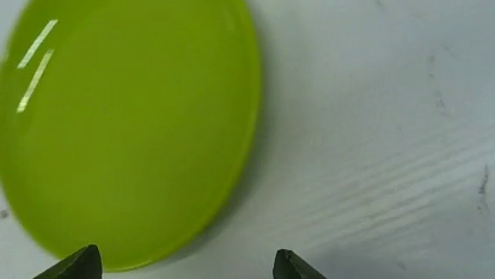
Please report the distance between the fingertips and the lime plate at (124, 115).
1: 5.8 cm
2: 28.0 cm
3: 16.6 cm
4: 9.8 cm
4: 9.8 cm
